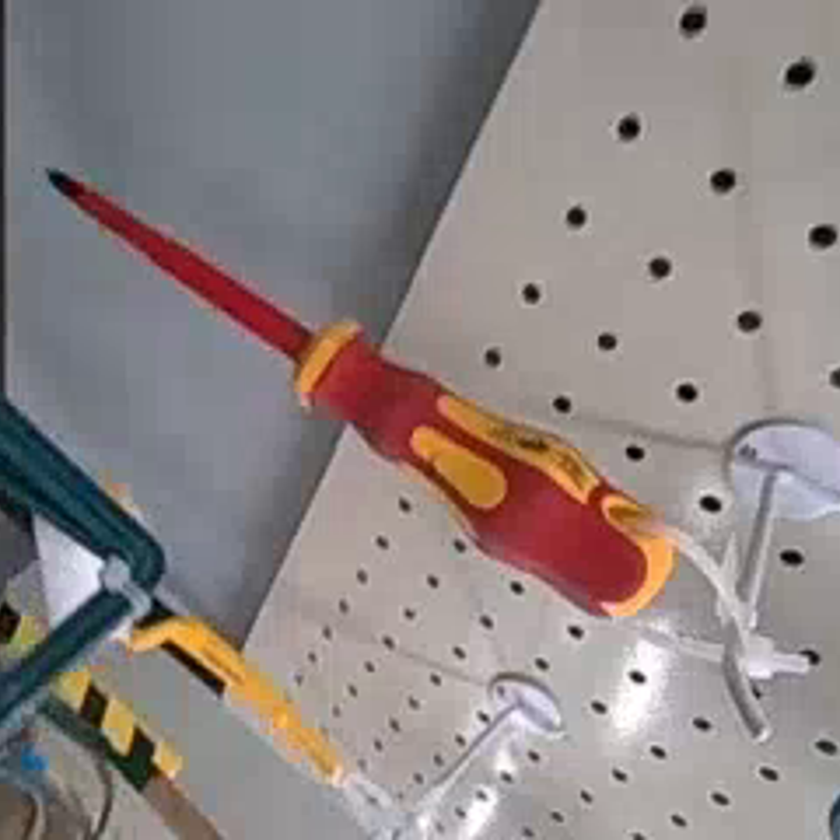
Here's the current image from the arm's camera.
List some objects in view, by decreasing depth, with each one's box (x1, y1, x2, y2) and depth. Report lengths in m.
- white pegboard hook: [378, 672, 564, 840], 0.345 m
- yellow hand tool: [126, 616, 346, 788], 0.322 m
- red and yellow screwdriver: [49, 172, 676, 616], 0.172 m

